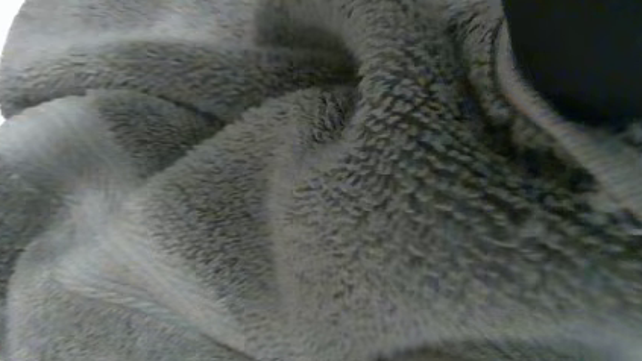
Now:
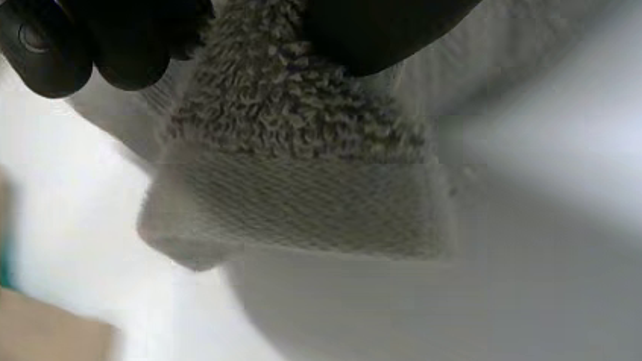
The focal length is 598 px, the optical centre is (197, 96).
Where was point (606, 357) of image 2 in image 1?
out of view
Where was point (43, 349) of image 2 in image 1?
out of view
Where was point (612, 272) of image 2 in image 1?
out of view
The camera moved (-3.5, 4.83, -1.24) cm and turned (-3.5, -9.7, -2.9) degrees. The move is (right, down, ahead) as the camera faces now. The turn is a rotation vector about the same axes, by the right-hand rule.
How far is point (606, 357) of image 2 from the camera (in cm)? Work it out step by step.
Same point in image 1: out of view, so can't triangulate
Estimated depth ~ 13.8 cm
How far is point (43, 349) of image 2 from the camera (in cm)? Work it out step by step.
Same point in image 1: out of view, so can't triangulate
Estimated depth ~ 27.5 cm
